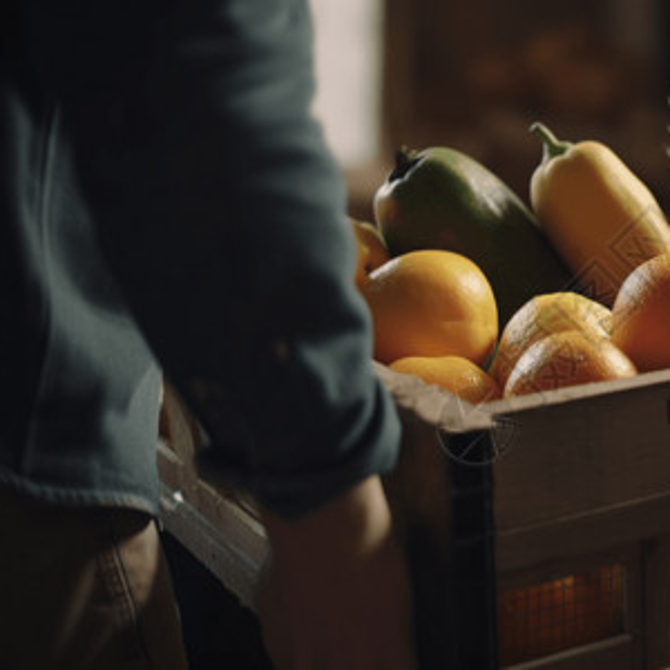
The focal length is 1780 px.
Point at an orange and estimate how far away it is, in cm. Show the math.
Pixel: (432, 307)
Edges: (362, 291), (496, 320)
Apparent size = sqrt((496 - 362)**2 + (320 - 291)**2) = 137 px
Real size ~ 8.5 cm
Depth = focal length * real size / apparent size = 1780 * 8.5 / 137 = 110.4 cm
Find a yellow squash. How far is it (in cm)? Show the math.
Pixel: (597, 213)
Edges: (537, 123), (633, 269)
Apparent size = sqrt((633 - 537)**2 + (269 - 123)**2) = 175 px
Real size ~ 12.3 cm
Depth = focal length * real size / apparent size = 1780 * 12.3 / 175 = 125.1 cm
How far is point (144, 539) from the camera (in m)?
0.924
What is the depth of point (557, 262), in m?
1.270
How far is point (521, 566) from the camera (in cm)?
95.7
